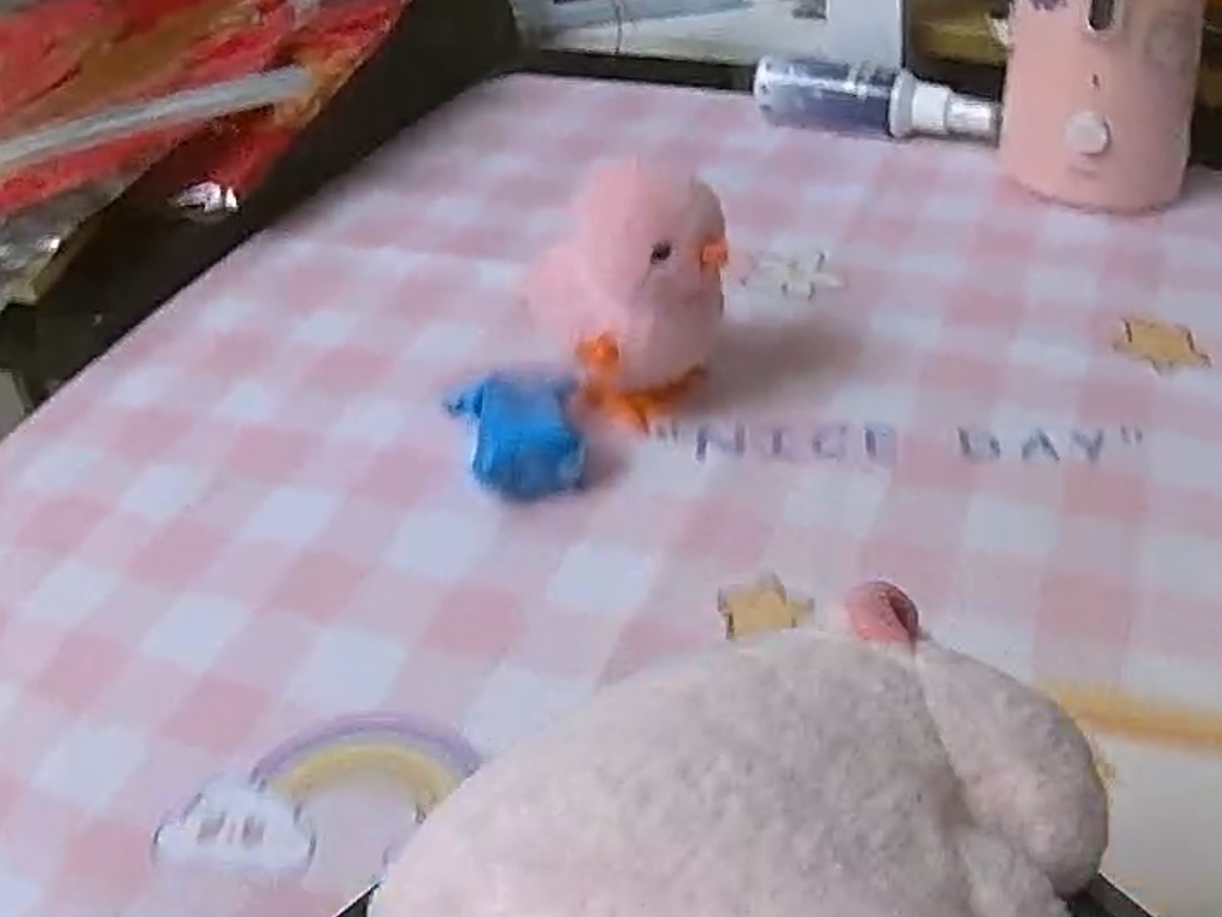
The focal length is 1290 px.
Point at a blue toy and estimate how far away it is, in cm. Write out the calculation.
Position in the image: (519, 449)
Edge pixels: (471, 444), (584, 424)
Size in the image = √((584 − 471)² + (444 − 424)²) = 115 px
Real size ≈ 3.5 cm
Depth = focal length × real size / size in the image = 1290 × 3.5 / 115 = 39.3 cm
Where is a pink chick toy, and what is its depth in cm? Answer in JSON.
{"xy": [640, 276], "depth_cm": 37.8}
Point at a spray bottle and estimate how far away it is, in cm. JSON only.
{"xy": [872, 95], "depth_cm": 58.5}
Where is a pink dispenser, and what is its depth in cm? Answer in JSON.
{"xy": [1105, 18], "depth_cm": 47.7}
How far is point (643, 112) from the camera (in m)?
0.631
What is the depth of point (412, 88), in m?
0.621
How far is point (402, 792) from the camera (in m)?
0.308
